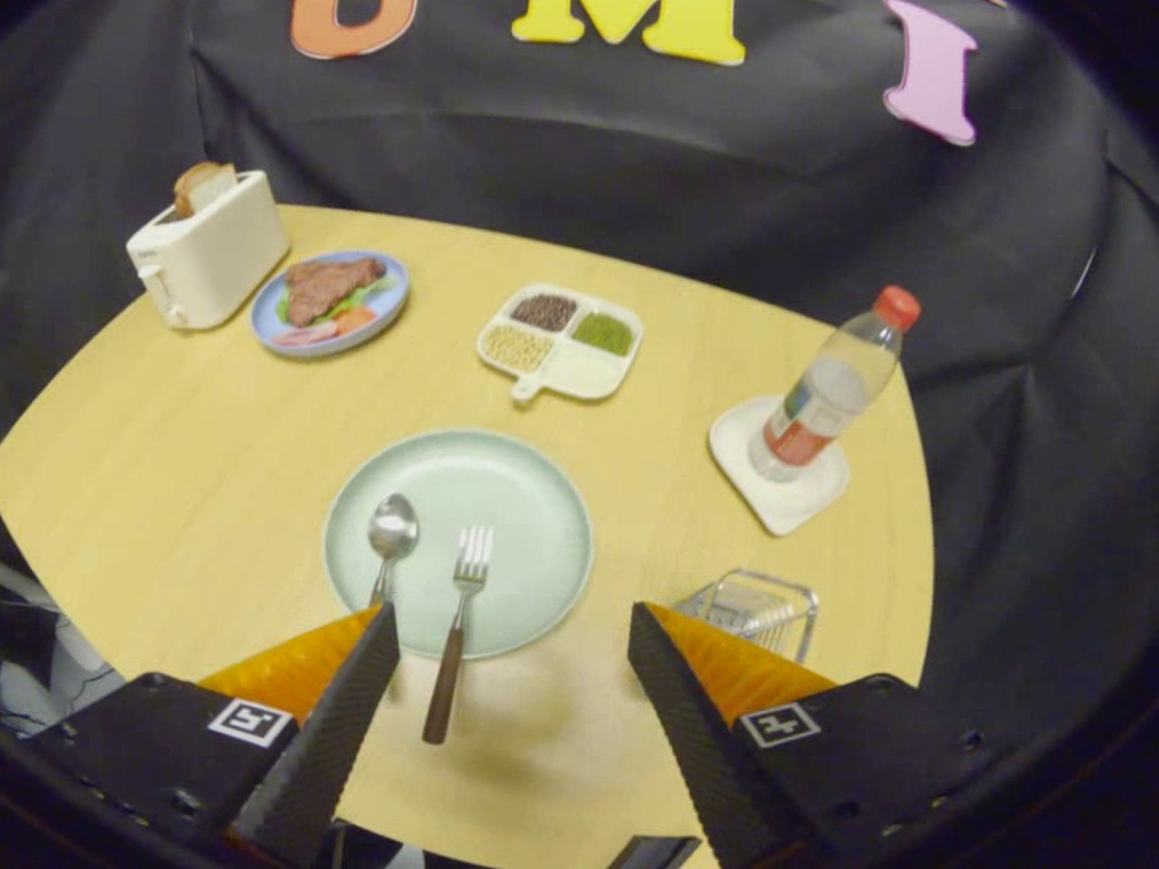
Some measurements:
the divided snack dish width (real): 6.4 in
farthest of the divided snack dish and the pale green plate: the divided snack dish
shallower of the fork and the white toaster: the fork
range to the spoon: 13.0 in
the white coaster depth from viewpoint: 15.0 in
